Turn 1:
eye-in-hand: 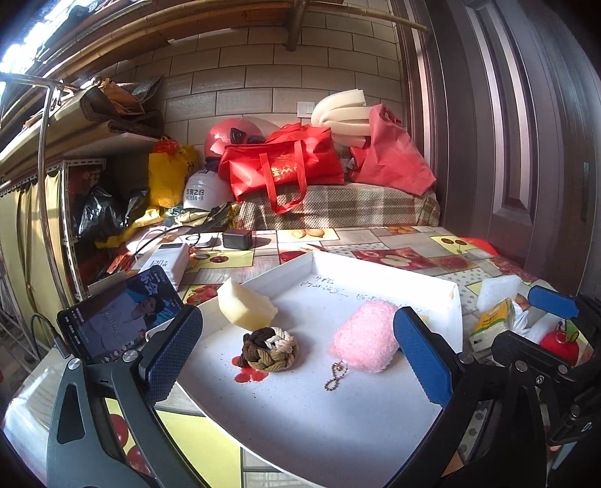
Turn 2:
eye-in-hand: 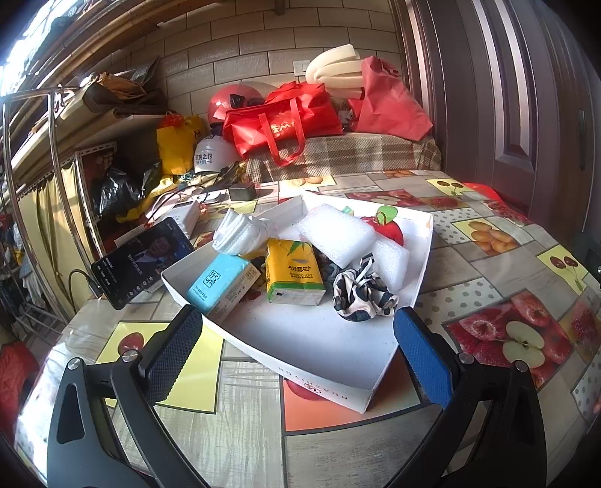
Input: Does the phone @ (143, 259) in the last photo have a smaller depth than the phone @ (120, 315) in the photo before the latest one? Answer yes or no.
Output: no
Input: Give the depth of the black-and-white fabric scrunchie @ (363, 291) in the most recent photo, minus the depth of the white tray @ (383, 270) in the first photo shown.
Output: -12.4 centimetres
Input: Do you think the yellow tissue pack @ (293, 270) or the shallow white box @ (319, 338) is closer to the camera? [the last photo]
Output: the shallow white box
